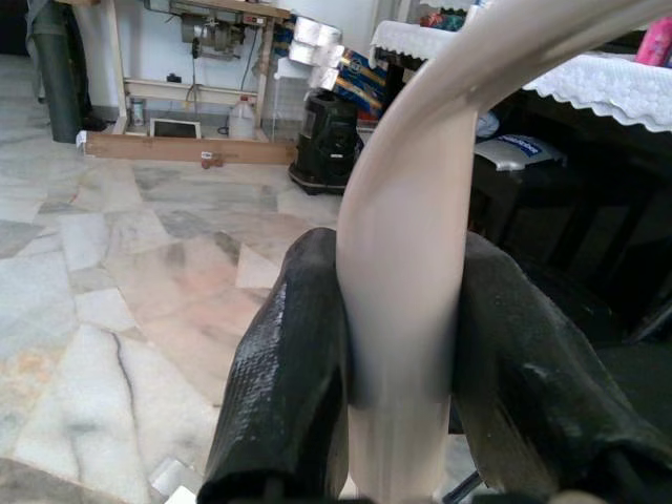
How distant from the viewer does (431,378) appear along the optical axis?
0.243 feet

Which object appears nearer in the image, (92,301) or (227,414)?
(227,414)

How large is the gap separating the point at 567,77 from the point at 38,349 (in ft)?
4.542

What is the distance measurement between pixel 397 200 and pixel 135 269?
127.7 centimetres

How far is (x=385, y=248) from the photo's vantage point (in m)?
0.064

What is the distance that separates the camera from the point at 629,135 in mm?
936

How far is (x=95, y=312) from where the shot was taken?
101.9 centimetres

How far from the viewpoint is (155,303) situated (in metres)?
1.080

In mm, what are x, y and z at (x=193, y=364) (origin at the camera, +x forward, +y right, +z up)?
(934, -324, -270)

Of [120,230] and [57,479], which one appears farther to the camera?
[120,230]

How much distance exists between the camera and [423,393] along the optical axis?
0.075 metres

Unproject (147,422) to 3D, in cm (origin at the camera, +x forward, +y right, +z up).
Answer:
(80.1, -36.8, -34.4)

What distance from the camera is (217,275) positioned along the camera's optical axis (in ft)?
4.027

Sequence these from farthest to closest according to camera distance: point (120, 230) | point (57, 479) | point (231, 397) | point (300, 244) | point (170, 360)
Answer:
1. point (120, 230)
2. point (170, 360)
3. point (57, 479)
4. point (300, 244)
5. point (231, 397)

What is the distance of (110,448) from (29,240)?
776mm

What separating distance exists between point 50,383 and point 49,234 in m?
0.604

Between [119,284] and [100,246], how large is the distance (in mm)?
210

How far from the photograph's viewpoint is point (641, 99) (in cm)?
90.9

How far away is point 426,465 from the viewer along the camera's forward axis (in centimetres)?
8.7

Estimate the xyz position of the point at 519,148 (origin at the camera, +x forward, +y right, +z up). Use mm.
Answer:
(1183, 503, 265)

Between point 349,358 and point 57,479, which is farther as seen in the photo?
point 57,479

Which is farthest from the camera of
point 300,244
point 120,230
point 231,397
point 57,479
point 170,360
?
point 120,230

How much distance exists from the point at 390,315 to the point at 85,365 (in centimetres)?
101.4
